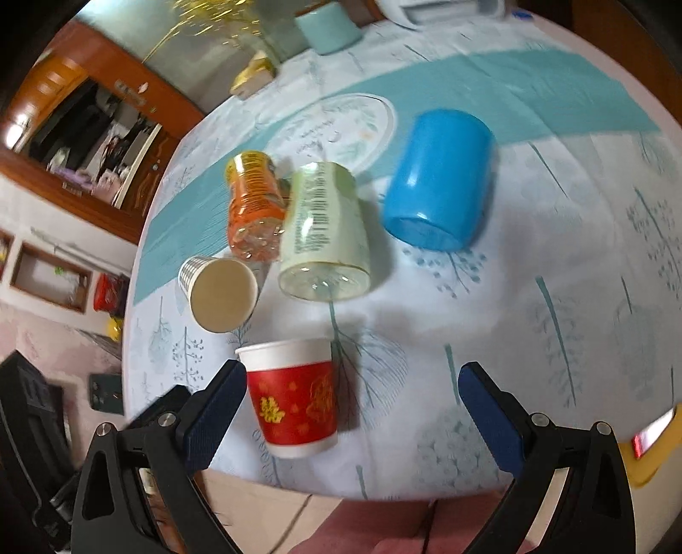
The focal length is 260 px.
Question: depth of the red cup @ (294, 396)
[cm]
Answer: I'd say 16.1 centimeters.

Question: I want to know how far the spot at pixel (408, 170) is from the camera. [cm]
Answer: 17.4 centimeters.

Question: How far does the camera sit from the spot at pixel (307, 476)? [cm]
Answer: Depth: 20.2 centimeters.

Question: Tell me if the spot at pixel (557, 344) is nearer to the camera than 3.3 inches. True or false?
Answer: False

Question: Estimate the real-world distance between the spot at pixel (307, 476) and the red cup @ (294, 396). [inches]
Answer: ~4.5 inches

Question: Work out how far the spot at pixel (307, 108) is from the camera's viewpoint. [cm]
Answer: 36.4 centimeters, roughly.

